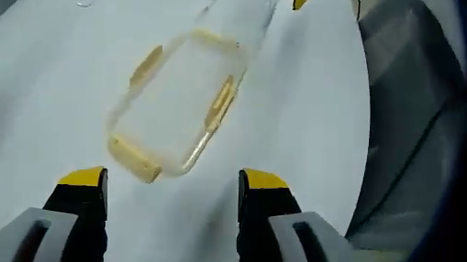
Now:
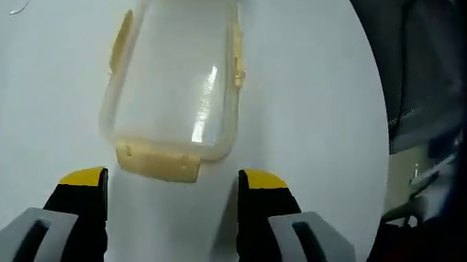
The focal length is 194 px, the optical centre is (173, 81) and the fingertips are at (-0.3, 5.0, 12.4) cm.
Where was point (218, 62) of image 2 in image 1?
[205, 108]
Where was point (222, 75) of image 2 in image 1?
[203, 118]
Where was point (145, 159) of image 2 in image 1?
[124, 152]
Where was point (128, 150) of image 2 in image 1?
[116, 141]
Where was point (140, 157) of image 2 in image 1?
[121, 148]
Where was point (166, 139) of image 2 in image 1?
[145, 146]
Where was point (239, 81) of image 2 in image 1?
[213, 127]
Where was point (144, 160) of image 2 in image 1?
[123, 153]
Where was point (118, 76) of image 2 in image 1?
[133, 91]
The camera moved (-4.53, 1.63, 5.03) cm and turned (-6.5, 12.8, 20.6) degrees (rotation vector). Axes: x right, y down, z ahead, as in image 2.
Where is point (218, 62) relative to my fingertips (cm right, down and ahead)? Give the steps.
Same point in image 1: (205, 108)
Lens distortion: small
Without the rotation = (205, 108) rotated by (6.5, -12.8, -20.6) degrees = (166, 81)
Parallax in x = 166 - 218 = -52 px
Pixels from centre = 166 - 173 = -7 px
Depth = (focal length · move right - pixels from centre · move ahead) / parallax = (194 · (-4.53) - (-7) · 5.03) / (-52) = (-878.82 - (-35.21)) / (-52) = -843.61 / (-52) = 16.2 cm
Right of the camera = (x - centre x) · depth / focal length = (218 - 173) · 16.2 / 194 = 3.8 cm
Down from the camera = (y - centre y) · depth / focal length = (62 - 81) · 16.2 / 194 = -1.6 cm
From the fingertips = (right, down, depth) - fingertips = (3.8, -1.6, 16.2) - (-0.3, 5.0, 12.4) = (4.1, -6.6, 3.8) cm
Between the fingers? no
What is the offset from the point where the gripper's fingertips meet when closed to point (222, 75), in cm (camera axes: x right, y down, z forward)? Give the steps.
Same point in image 1: (203, 118)
Lens distortion: small
Without the rotation = (203, 118) rotated by (6.5, -12.8, -20.6) degrees = (167, 91)
Parallax in x = 167 - 222 = -55 px
Pixels from centre = 167 - 173 = -6 px
Depth = (focal length · move right - pixels from centre · move ahead) / parallax = (194 · (-4.53) - (-6) · 5.03) / (-55) = (-878.82 - (-30.18)) / (-55) = -848.64 / (-55) = 15.4 cm
Right of the camera = (x - centre x) · depth / focal length = (222 - 173) · 15.4 / 194 = 3.9 cm
Down from the camera = (y - centre y) · depth / focal length = (75 - 81) · 15.4 / 194 = -0.5 cm
From the fingertips = (right, down, depth) - fingertips = (3.9, -0.5, 15.4) - (-0.3, 5.0, 12.4) = (4.2, -5.5, 3.0) cm
Between the fingers? no
